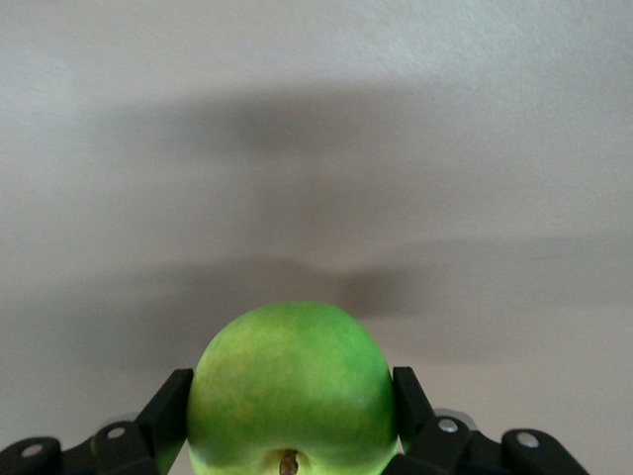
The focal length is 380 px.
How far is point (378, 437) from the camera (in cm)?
12.7
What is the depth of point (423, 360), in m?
0.239
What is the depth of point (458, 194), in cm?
19.8
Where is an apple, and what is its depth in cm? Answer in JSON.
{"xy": [291, 396], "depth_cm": 11.9}
